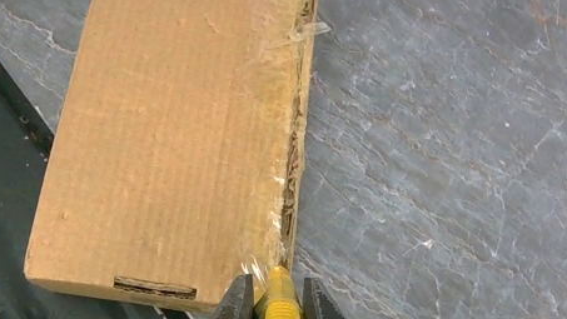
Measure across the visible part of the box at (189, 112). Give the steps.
Actual span ≈ 9.6 cm
Edges: (67, 95), (304, 128)
Span in pixels = √((304 - 67)² + (128 - 95)²) = 239 px
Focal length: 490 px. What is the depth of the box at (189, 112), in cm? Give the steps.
Distance from the camera = focal length · actual span / span in pixels = 490 · 9.6 / 239 = 19.7 cm
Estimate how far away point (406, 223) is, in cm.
26.7
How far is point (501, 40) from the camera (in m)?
0.31
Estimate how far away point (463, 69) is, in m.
0.30
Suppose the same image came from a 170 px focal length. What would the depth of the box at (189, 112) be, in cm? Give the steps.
Distance from the camera = focal length · actual span / span in pixels = 170 · 9.6 / 239 = 6.8 cm
